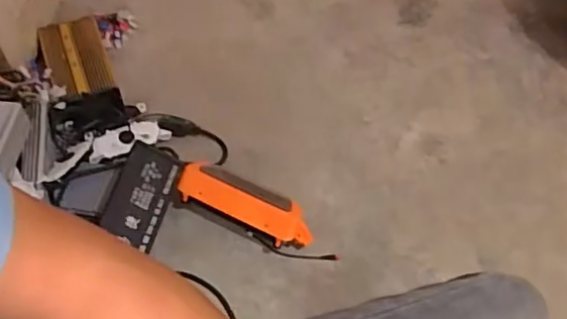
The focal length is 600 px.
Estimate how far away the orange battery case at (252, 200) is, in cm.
106.1
